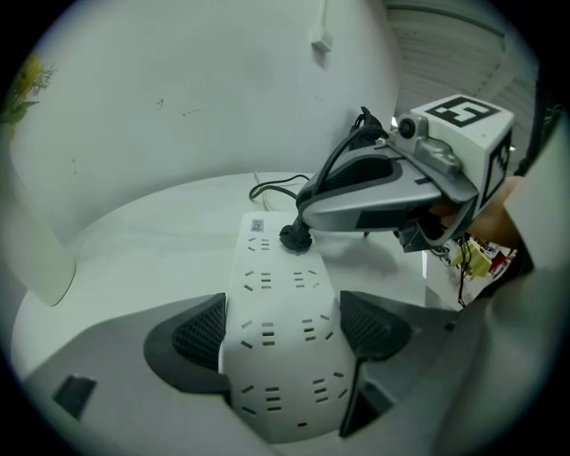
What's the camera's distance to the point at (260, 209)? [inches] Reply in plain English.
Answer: 9.9 inches, roughly.
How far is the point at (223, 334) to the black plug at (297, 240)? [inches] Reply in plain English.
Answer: roughly 3.6 inches
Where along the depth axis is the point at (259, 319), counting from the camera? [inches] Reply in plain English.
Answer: Maybe 3.1 inches.
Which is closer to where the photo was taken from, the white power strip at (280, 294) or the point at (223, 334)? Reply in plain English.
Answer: Going with the point at (223, 334).
